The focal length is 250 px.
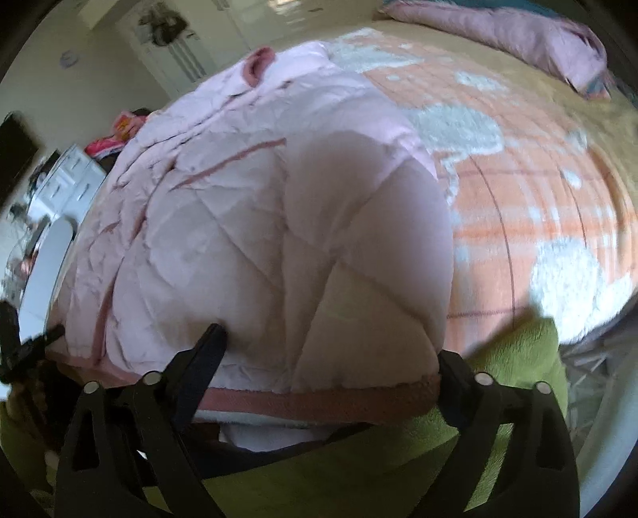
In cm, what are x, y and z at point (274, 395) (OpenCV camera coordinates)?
(-2.0, 6.1, 9.9)

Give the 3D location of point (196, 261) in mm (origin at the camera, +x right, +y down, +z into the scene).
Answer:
(-71, -1, 132)

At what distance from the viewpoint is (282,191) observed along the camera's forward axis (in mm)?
136

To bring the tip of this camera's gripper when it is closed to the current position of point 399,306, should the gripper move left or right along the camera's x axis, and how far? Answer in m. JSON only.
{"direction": "right", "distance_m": 0.029}

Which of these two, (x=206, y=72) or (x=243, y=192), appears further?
(x=206, y=72)

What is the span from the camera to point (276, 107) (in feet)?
0.722

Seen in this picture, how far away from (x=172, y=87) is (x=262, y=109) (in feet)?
11.910

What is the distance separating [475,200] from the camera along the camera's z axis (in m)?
0.115

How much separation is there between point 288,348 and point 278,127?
173 millimetres

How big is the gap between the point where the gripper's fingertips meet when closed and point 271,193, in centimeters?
8.2

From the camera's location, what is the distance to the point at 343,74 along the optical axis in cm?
20.3

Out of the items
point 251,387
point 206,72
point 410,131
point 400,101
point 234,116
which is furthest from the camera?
point 206,72

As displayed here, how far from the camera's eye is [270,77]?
0.269 m

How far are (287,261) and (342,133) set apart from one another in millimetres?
84

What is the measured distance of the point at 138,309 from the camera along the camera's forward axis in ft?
0.452

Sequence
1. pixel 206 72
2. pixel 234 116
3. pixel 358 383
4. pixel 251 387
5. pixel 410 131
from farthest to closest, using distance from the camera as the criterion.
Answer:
pixel 206 72, pixel 234 116, pixel 410 131, pixel 251 387, pixel 358 383

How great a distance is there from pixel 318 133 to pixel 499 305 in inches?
5.83

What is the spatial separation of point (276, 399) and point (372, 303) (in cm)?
6.2

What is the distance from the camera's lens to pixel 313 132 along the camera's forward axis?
0.487ft

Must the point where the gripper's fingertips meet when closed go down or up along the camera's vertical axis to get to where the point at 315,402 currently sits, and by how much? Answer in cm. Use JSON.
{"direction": "down", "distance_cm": 2.2}

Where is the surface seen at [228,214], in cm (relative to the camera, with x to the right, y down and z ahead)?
(-5.4, -2.8, 13.8)

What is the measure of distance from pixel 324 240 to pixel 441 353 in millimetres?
70

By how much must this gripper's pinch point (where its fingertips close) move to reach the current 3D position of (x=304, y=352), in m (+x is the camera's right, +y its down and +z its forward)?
(-0.007, 0.000, -0.035)

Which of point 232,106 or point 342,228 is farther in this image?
point 232,106

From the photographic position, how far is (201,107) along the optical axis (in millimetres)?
289

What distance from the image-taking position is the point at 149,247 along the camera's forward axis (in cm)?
16.5

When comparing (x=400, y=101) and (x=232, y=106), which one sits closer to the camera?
(x=400, y=101)
